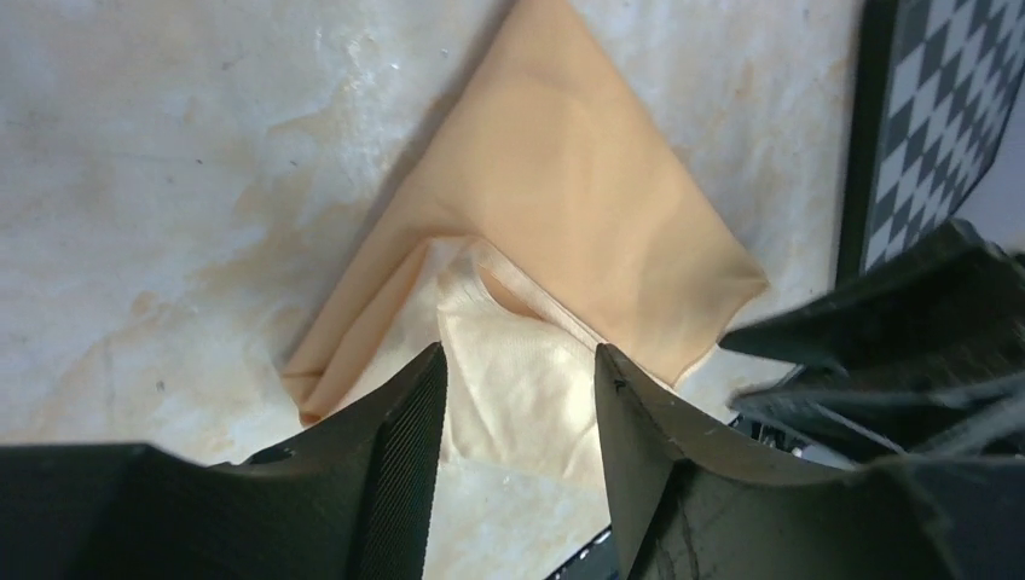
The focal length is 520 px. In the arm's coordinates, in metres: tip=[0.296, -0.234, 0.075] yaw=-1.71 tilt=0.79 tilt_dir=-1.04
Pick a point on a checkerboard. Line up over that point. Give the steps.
Checkerboard: at (937, 75)
Where the gripper would land: (433, 299)
Gap right in the picture ≈ 0.405 m
Gap up in the picture ≈ 0.071 m
Picture right, in the arm's axes = (cos(yaw), sin(yaw)) = (cos(-1.71), sin(-1.71)) = (-0.139, -0.990)
Picture up, in the arm's axes = (-sin(yaw), cos(yaw)) = (0.990, -0.139)
Move = gap right * picture right + gap up * picture up = 0.405 * (-0.139, -0.990) + 0.071 * (0.990, -0.139) = (0.014, -0.411) m
Target = tip + move = (0.296, -0.234) + (0.014, -0.411) = (0.310, -0.645) m
Length of the move = sqrt(0.014^2 + (-0.411)^2) = 0.411 m
Lined up already (within 0.02 m)? 0.411 >= 0.02, so no
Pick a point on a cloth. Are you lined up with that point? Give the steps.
Cloth: at (549, 247)
Where the gripper would land: (433, 299)
Gap right in the picture ≈ 0.061 m
Gap up in the picture ≈ 0.005 m
Picture right, in the arm's axes = (cos(yaw), sin(yaw)) = (cos(-1.71), sin(-1.71)) = (-0.139, -0.990)
Picture up, in the arm's axes = (-sin(yaw), cos(yaw)) = (0.990, -0.139)
Move = gap right * picture right + gap up * picture up = 0.061 * (-0.139, -0.990) + 0.005 * (0.990, -0.139) = (-0.004, -0.061) m
Target = tip + move = (0.296, -0.234) + (-0.004, -0.061) = (0.292, -0.295) m
Length of the move = sqrt((-0.004)^2 + (-0.061)^2) = 0.061 m
Lined up (within 0.02 m)? 0.061 >= 0.02, so no
